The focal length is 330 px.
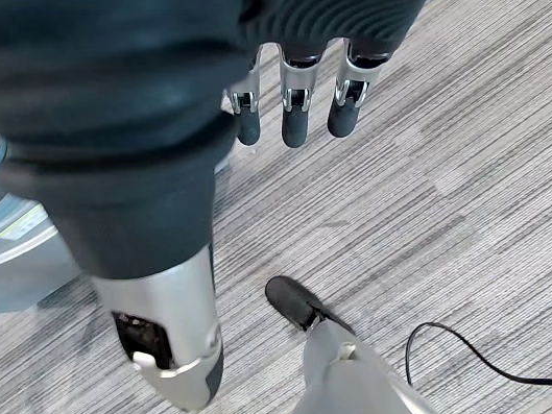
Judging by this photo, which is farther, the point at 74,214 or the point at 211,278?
the point at 211,278

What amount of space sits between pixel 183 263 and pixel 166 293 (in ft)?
0.05

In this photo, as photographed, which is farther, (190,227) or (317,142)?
(317,142)

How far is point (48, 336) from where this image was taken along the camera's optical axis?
66.4 centimetres

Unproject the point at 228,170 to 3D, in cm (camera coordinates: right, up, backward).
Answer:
(-9.9, 7.5, -68.0)

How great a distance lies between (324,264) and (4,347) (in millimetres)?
704

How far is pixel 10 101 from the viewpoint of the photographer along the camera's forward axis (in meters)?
0.06

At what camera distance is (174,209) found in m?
0.06

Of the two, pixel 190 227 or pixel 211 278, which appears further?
pixel 211 278

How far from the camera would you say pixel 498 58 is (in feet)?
2.14

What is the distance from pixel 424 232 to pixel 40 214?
607 mm

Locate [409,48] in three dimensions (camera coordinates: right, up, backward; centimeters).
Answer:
(26.3, 31.2, -68.3)

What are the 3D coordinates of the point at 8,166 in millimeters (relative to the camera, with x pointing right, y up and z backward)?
(-54, 8, -66)

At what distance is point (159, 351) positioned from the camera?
0.336 ft

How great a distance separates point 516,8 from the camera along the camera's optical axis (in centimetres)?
67.1

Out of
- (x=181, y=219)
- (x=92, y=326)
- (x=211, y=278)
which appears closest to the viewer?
(x=181, y=219)

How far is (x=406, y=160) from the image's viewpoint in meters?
0.63

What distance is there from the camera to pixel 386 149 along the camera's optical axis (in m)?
0.64

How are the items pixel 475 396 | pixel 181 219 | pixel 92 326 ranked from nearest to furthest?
pixel 181 219
pixel 475 396
pixel 92 326

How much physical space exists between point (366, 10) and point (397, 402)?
0.805ft

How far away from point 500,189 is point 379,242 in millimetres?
227

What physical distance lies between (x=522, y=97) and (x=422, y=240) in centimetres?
32.2

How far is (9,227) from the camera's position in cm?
43.4
